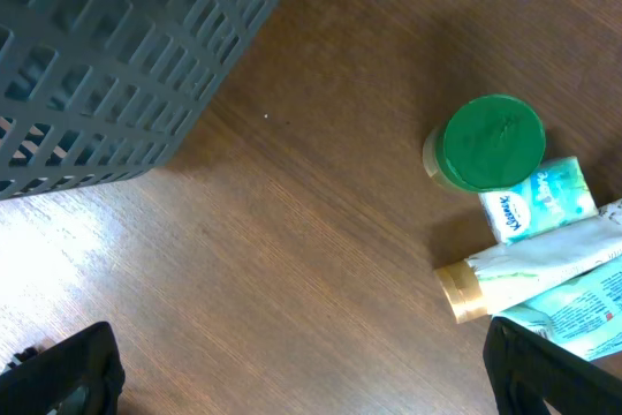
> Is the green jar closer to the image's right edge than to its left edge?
Yes.
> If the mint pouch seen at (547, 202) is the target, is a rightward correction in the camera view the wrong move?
No.
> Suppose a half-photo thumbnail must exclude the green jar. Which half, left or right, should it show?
Left.
